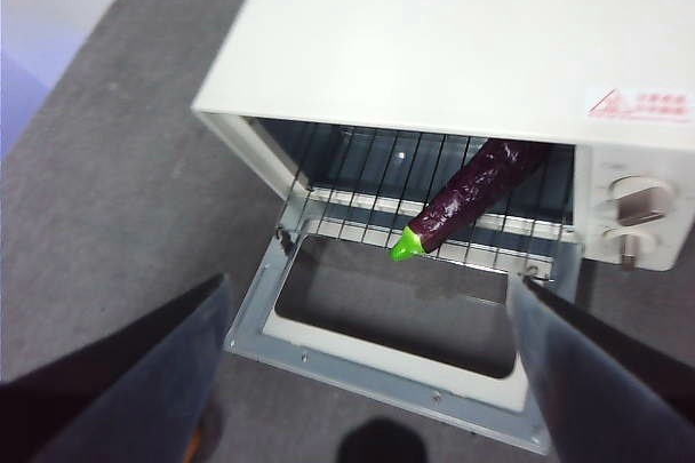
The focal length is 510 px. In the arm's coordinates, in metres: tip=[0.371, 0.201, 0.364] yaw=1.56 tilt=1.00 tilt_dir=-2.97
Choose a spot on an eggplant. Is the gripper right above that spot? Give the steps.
Eggplant: at (471, 194)
Going straight down, the gripper lands at: (488, 462)
Gap right in the image ≈ 0.017 m (measured in the arm's xy plane; from this camera angle, the point appears left of the landing spot)
Gap up in the image ≈ 0.166 m
Image right, in the arm's axes = (cos(yaw), sin(yaw)) = (cos(1.56), sin(1.56)) = (0.011, 1.000)
Image up, in the arm's axes = (-sin(yaw), cos(yaw)) = (-1.000, 0.011)
Move = gap right × image right + gap up × image up = 0.017 × (0.011, 1.000) + 0.166 × (-1.000, 0.011) = (-0.166, 0.019) m
New position = tip + move = (0.371, 0.201) + (-0.166, 0.019) = (0.205, 0.220) m
Length of the move = √((-0.166)² + 0.019²) = 0.167 m
Lined up (within 0.02 m)? 0.167 ≥ 0.02, so no
